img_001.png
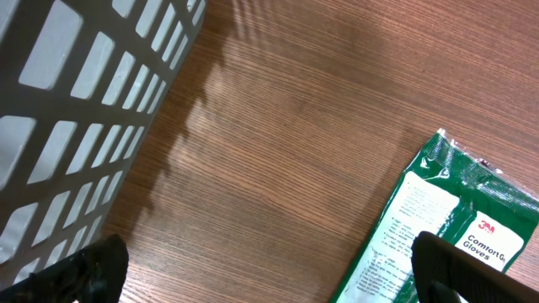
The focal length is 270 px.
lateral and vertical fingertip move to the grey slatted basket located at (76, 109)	left by 3.0 inches / up by 1.6 inches
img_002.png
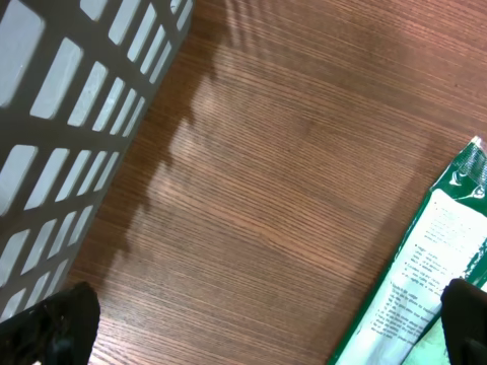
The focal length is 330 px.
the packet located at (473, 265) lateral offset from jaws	right by 6.0 inches
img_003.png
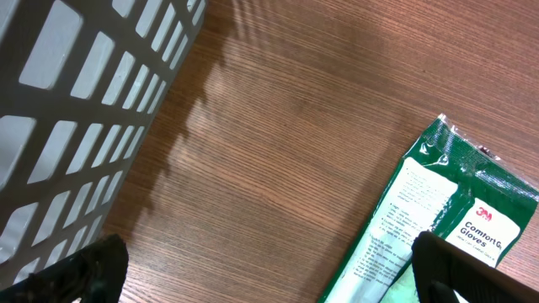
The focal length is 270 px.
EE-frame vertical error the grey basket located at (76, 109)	up by 1.6 inches
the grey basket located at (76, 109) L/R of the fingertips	left
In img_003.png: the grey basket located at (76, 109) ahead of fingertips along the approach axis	1.3 inches
